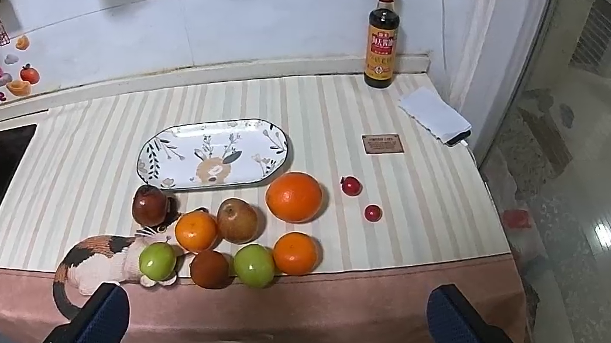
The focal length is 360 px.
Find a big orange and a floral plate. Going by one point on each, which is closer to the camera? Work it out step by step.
Big orange: pixel (294, 196), depth ≈ 53.9 cm
Floral plate: pixel (209, 154), depth ≈ 66.9 cm
Compare the depths: 53.9 < 66.9
Closer: big orange
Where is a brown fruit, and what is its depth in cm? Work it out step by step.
Position in the image: (238, 220)
Opposite edges: (217, 220), (259, 220)
Size in the image = 259 - 217 = 42 px
Actual size ≈ 6.2 cm
Distance = focal length × actual size / size in the image = 360 × 6.2 / 42 = 53.1 cm
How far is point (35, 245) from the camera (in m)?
0.57
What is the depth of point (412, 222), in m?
0.56
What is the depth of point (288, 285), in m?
0.51
